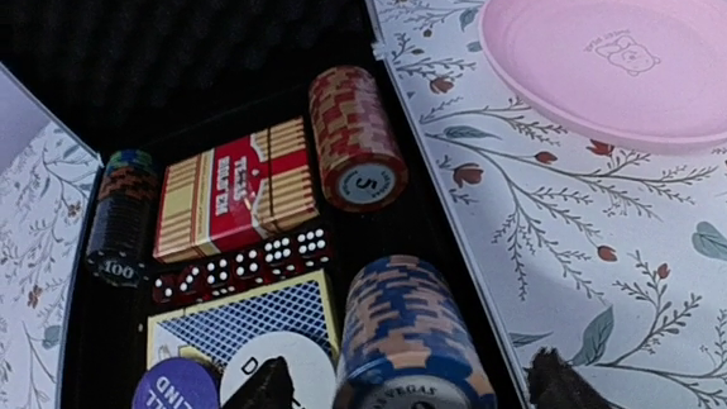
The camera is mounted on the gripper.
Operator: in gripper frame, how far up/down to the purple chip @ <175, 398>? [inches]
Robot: It's 2.1in down.
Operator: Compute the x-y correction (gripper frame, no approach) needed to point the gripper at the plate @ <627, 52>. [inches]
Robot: It's 5.7in to the right and 1.7in up.
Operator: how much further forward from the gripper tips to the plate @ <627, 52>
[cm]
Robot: Looks like 19.2cm.
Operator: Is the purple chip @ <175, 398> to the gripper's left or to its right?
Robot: Left, that's it.
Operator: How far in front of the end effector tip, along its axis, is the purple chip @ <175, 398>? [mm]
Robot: About 20mm, forward only.
